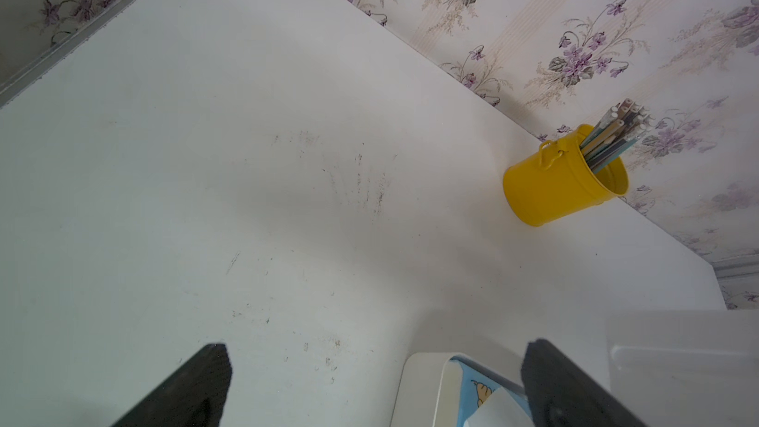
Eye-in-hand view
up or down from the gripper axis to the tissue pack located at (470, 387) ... down
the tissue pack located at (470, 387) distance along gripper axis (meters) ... 0.08
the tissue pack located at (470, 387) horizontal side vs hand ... right
